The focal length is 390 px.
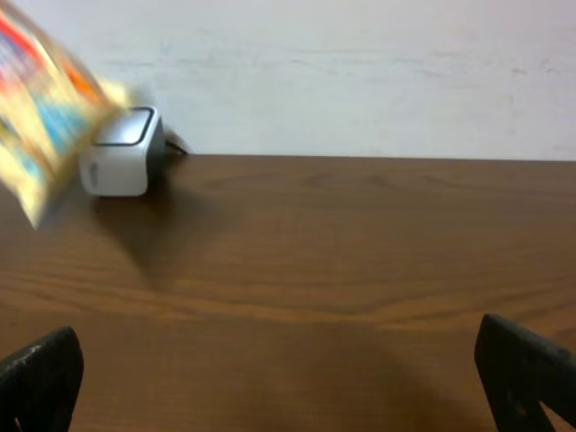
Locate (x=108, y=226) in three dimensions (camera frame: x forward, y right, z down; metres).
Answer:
(0.435, -0.206, 0.012)

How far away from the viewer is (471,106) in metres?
0.548

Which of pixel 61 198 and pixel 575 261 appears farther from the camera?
pixel 61 198

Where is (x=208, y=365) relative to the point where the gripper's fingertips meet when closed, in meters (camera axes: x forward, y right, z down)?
(0.186, -0.053, 0.074)

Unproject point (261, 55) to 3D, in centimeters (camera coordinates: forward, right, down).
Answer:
(52.5, -3.7, -21.7)

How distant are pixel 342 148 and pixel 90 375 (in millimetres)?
445

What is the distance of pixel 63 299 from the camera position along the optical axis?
0.335 m

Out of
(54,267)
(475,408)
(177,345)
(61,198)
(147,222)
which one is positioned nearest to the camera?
(475,408)

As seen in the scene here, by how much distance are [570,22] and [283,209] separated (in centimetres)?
42.1

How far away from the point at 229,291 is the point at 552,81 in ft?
1.652

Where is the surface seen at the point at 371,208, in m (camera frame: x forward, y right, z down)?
(0.466, 0.098, -0.009)

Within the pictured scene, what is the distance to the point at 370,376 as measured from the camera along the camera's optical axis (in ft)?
0.899

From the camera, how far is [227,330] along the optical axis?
1.010 ft

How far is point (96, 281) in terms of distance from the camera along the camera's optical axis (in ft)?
1.167

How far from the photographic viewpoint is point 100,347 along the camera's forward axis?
292mm

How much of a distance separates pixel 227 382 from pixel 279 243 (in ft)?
0.548

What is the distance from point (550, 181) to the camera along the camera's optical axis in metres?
0.524

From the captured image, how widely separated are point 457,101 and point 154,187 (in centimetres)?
43.1

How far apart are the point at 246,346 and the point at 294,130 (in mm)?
365

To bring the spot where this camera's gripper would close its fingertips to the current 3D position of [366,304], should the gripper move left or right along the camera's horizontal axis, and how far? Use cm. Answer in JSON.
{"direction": "right", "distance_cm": 7.1}

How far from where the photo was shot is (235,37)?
51.4 cm

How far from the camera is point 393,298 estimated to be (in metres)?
0.338

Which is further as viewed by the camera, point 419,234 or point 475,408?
point 419,234

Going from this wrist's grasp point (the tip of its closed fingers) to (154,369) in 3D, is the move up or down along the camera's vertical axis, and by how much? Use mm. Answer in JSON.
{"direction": "down", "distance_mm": 76}

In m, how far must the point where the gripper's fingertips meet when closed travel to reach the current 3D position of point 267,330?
0.221

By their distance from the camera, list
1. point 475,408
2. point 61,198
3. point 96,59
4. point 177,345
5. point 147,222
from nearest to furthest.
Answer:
1. point 475,408
2. point 177,345
3. point 147,222
4. point 61,198
5. point 96,59
